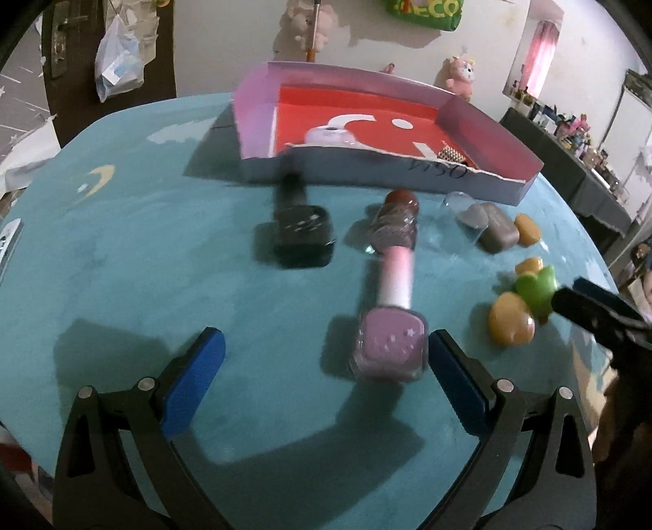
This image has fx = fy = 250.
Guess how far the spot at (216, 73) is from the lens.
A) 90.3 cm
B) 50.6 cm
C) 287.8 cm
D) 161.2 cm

A

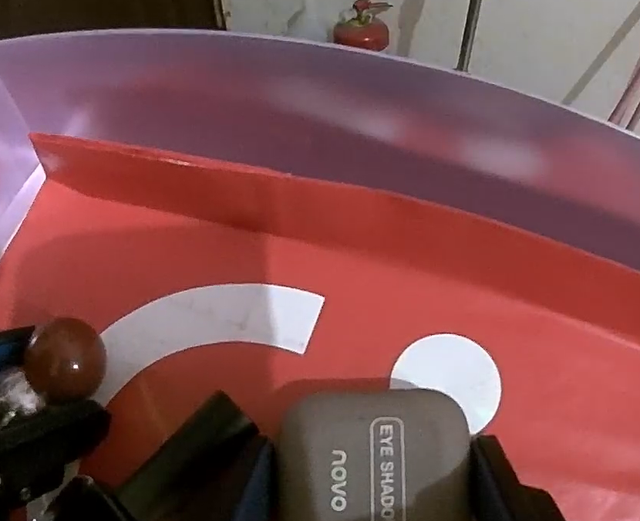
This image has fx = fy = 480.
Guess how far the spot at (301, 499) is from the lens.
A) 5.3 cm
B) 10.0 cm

B

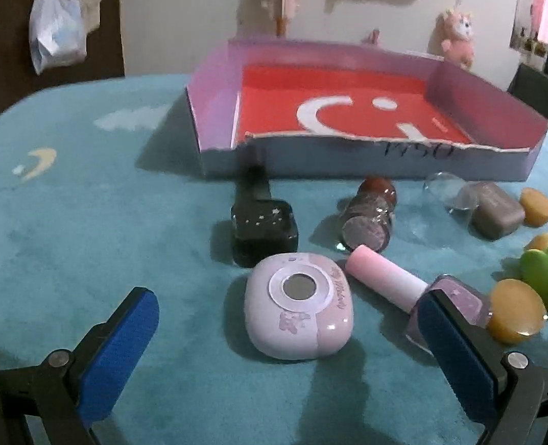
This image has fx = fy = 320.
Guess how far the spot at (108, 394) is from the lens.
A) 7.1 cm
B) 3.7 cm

A

